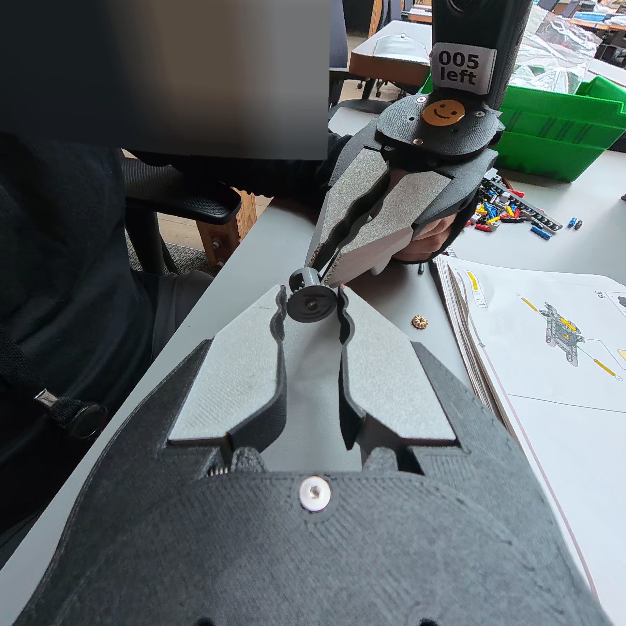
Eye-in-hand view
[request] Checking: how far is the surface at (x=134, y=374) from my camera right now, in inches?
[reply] 10.7 inches
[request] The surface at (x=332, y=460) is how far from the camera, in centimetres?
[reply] 15.6 centimetres
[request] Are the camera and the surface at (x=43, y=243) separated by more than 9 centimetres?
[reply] Yes
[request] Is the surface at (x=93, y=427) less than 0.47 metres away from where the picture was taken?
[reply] Yes
